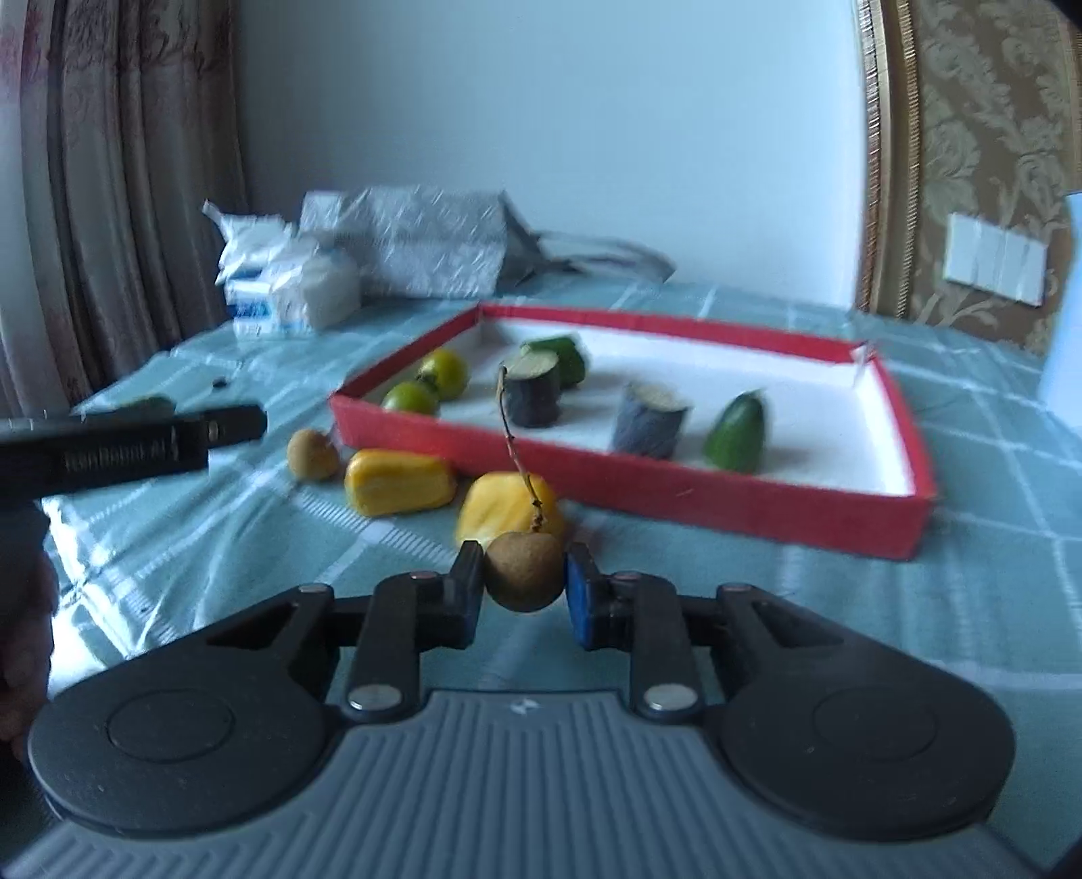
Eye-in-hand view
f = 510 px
**Taking the red-rimmed white tray at column 843, row 425 as the reference, is the grey patterned bag at column 414, row 239 closer or farther from the camera's point of view?
[a] farther
[b] closer**
a

**Hey, the place where the red-rimmed white tray at column 843, row 425 is: how would the yellow chunk at column 385, row 483 have to move to get there, in the camera's left/right, up/down and forward/back?
[a] 264 millimeters right, 27 millimeters down, 46 millimeters forward
[b] 264 millimeters left, 27 millimeters up, 46 millimeters forward
[c] 264 millimeters left, 27 millimeters down, 46 millimeters forward
[d] 264 millimeters right, 27 millimeters up, 46 millimeters forward**
d

**Compared to the grey patterned bag at column 414, row 239, which way vertically is the yellow chunk in the image, down or up?
[a] up
[b] down**
b

